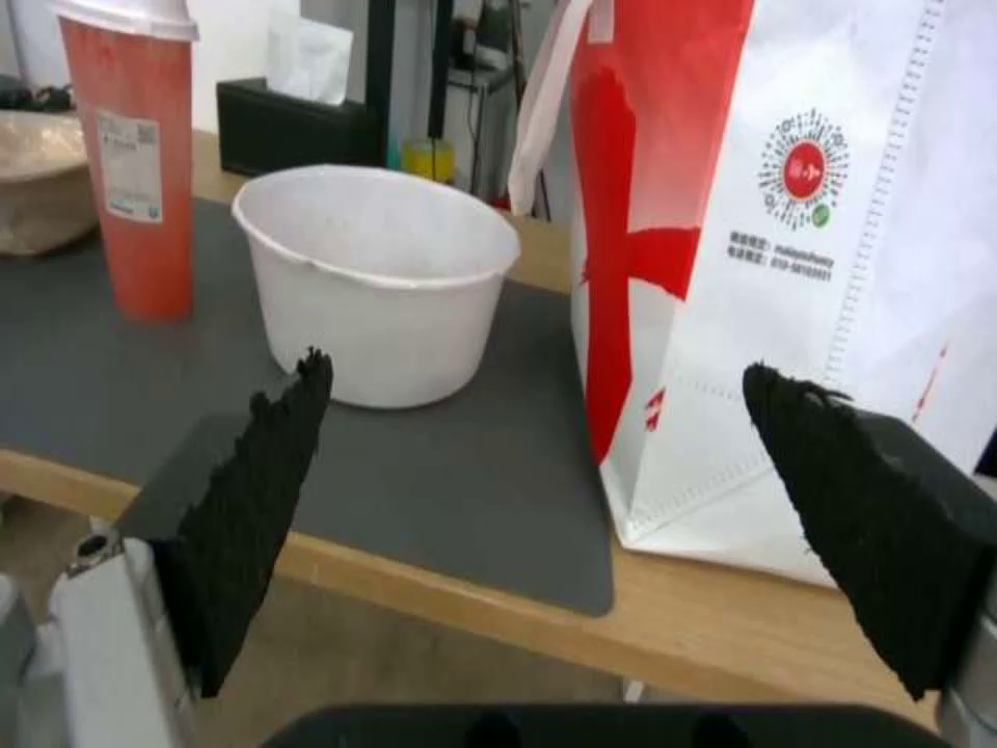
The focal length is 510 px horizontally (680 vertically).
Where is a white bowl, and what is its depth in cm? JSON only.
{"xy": [376, 281], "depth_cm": 33.1}
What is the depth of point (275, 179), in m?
0.453
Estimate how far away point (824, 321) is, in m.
0.282
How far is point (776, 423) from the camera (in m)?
0.108
